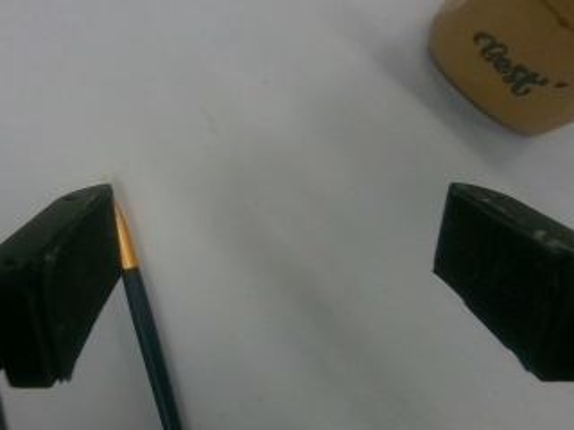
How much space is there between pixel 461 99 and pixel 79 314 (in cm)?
19.4

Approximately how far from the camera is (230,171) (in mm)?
174

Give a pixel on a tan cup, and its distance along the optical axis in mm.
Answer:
(533, 61), 159 mm

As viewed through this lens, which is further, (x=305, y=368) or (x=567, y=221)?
(x=567, y=221)

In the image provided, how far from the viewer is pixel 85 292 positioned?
0.079 m

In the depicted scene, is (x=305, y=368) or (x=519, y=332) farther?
(x=305, y=368)

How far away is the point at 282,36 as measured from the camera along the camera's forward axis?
7.65 inches

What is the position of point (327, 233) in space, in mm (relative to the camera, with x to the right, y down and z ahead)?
(17, 8, 174)

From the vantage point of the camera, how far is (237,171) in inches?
6.88

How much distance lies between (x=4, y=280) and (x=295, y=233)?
0.402 feet

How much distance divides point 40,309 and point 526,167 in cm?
20.7

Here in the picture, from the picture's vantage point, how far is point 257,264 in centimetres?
16.6

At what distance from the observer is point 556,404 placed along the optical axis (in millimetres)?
169

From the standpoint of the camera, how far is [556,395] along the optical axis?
170mm

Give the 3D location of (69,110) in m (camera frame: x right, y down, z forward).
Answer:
(-0.100, -0.048, 0.170)

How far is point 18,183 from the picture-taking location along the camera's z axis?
0.159 metres

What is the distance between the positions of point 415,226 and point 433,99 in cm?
6.6

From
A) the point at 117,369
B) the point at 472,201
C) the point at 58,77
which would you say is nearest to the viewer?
the point at 472,201
